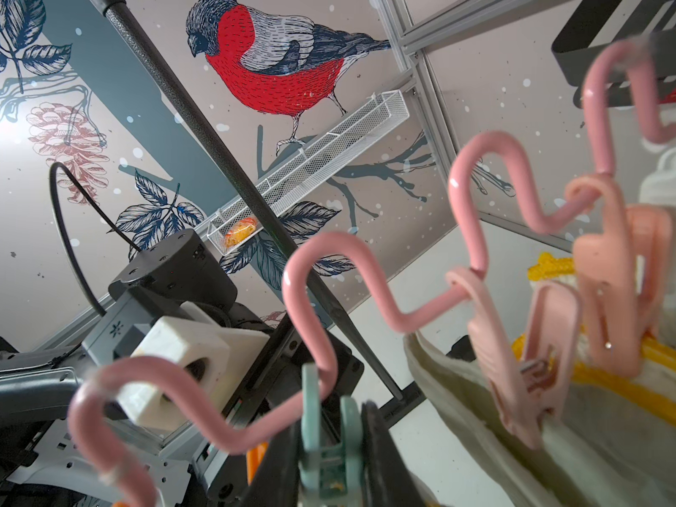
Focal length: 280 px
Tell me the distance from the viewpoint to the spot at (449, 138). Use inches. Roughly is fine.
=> 27 inches
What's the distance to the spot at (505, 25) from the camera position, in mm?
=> 447 millimeters
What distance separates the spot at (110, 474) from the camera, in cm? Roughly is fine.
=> 8 centimeters
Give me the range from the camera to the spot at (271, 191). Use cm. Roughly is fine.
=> 59 centimeters
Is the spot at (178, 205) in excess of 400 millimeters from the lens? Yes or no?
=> Yes
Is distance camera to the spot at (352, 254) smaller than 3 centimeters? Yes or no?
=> No
